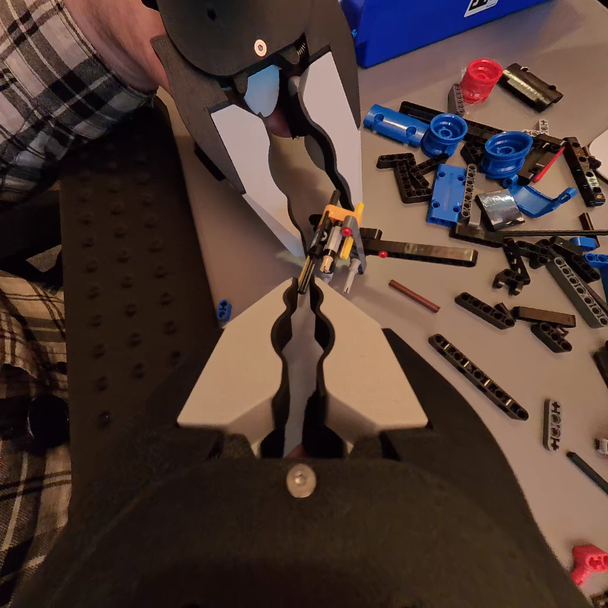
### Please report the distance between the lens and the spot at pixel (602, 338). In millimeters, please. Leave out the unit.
178

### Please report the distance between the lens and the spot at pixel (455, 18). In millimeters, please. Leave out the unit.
264

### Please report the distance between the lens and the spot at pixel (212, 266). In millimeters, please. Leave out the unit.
206

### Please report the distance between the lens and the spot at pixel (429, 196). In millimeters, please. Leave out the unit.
213

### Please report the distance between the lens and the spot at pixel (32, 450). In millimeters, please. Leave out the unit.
138

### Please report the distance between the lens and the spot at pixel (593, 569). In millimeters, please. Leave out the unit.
134

